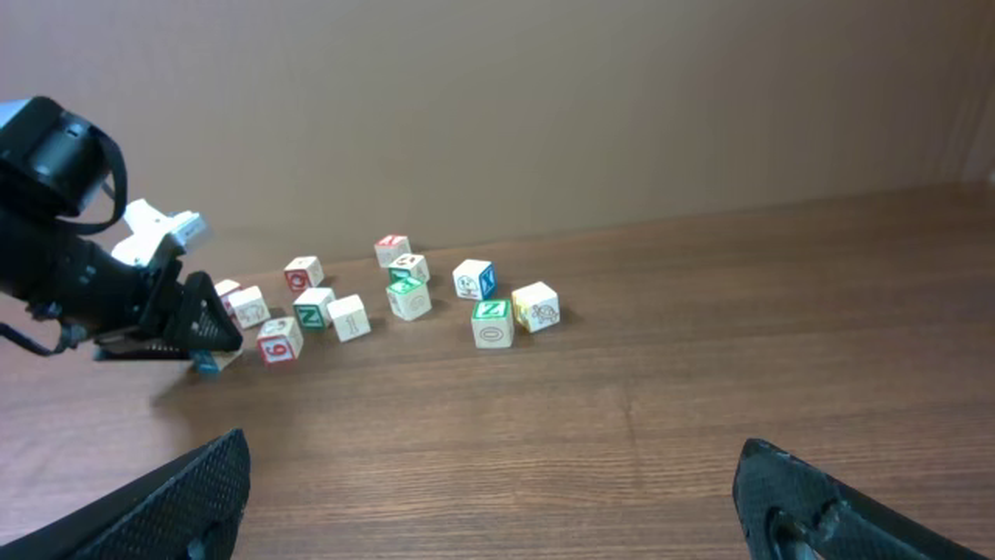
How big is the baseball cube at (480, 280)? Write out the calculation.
Actual size ~ 4.1 cm
Edge pixels: (454, 280), (495, 280)
Apparent size = 495 - 454 = 41 px
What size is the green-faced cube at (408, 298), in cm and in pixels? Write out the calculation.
Actual size ~ 4.0 cm
Edge pixels: (403, 278), (414, 317)
Apparent size = sqrt((414 - 403)**2 + (317 - 278)**2) = 41 px
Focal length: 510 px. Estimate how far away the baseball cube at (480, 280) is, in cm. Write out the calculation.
Depth = focal length * actual size / apparent size = 510 * 4.1 / 41 = 51.0 cm
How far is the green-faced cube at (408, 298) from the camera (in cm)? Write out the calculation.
Depth = focal length * actual size / apparent size = 510 * 4.0 / 41 = 49.8 cm
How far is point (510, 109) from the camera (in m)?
0.56
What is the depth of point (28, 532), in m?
0.33
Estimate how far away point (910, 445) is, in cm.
28.9
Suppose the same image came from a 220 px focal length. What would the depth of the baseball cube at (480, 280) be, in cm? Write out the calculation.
Depth = focal length * actual size / apparent size = 220 * 4.1 / 41 = 22.0 cm
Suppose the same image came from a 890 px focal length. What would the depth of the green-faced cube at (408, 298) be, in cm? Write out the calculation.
Depth = focal length * actual size / apparent size = 890 * 4.0 / 41 = 86.8 cm
